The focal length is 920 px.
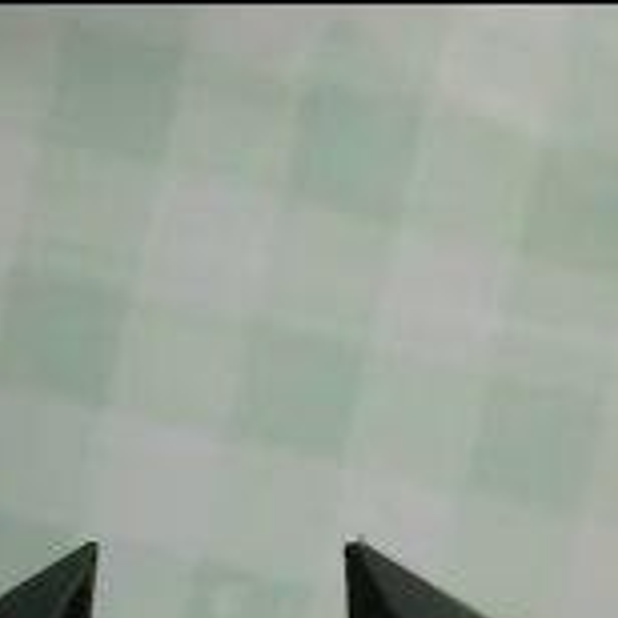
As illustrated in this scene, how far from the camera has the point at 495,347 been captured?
0.315m

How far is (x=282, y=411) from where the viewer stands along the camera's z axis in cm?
30.5

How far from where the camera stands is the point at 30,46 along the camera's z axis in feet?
0.993

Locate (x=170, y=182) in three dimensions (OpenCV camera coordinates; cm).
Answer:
(-4.6, -4.2, 30.4)

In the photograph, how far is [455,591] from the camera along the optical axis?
0.308 m

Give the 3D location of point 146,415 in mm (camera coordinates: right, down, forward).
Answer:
(-54, 35, 299)

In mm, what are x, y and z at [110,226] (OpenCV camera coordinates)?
(-65, -27, 301)

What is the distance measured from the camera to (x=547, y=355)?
0.318 metres

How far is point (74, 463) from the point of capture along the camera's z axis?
11.64 inches

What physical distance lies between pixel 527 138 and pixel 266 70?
89 millimetres

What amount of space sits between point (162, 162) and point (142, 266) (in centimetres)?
3.5

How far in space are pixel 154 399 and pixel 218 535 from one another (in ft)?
0.165

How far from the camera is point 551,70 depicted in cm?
32.5

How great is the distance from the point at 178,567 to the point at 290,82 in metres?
0.165

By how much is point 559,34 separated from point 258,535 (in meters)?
0.195

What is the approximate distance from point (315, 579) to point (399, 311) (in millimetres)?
94

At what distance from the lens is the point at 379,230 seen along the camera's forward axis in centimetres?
31.2

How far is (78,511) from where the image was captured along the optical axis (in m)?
0.294
